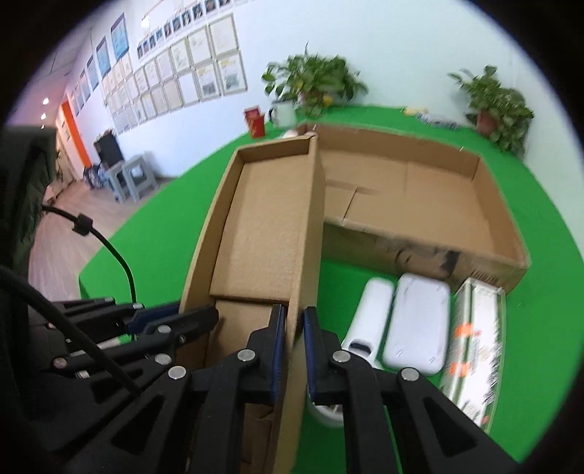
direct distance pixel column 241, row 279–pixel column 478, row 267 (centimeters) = 24.5
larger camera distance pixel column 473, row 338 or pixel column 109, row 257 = pixel column 109, row 257
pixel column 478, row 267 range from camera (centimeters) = 18.7
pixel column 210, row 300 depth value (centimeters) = 15.6
